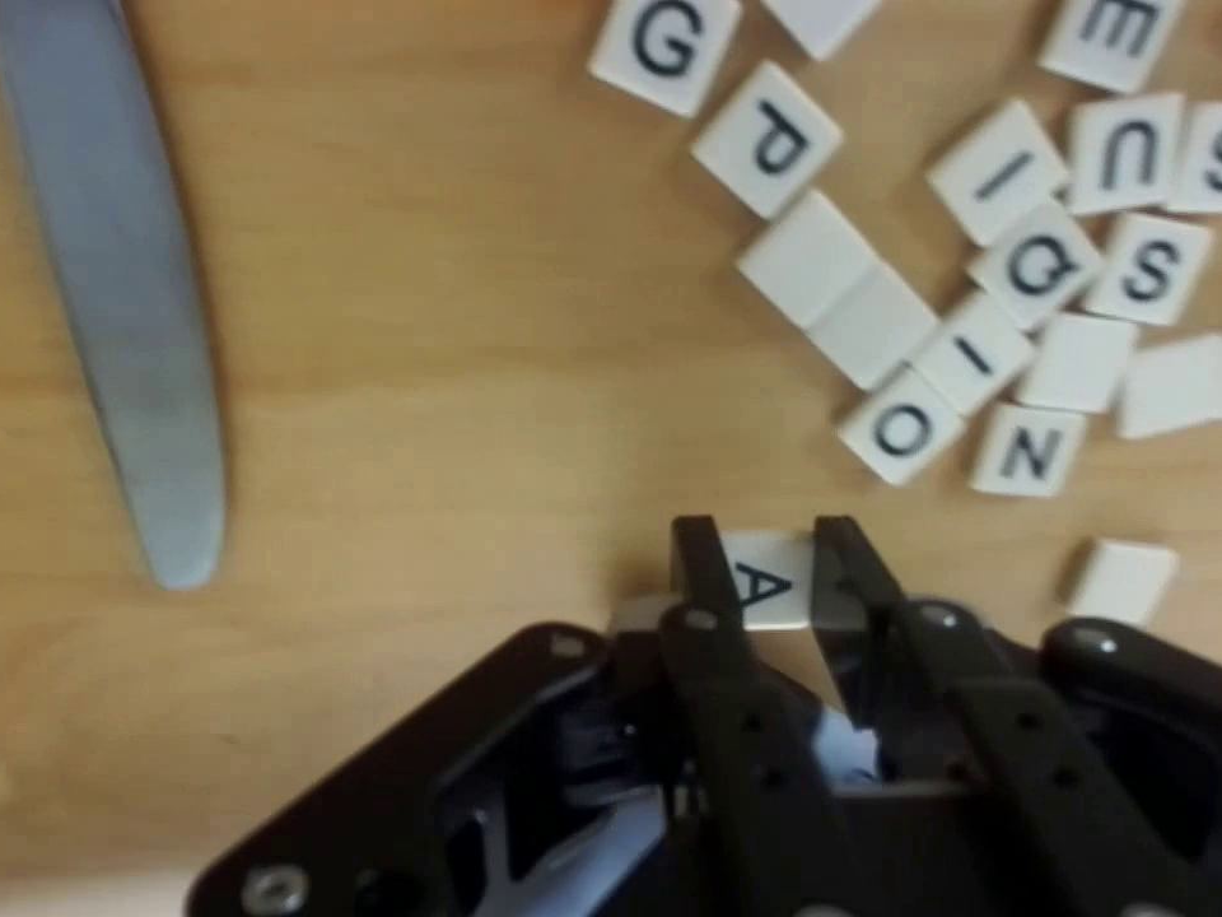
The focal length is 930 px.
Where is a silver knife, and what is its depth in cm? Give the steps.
Pixel: (126, 319)
Edge pixels: (62, 302), (197, 263)
Apparent size = sqrt((197 - 62)**2 + (302 - 263)**2) = 141 px
Real size ~ 2.4 cm
Depth = focal length * real size / apparent size = 930 * 2.4 / 141 = 15.8 cm
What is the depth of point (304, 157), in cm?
15.3
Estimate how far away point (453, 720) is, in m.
0.104
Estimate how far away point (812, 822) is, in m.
0.081
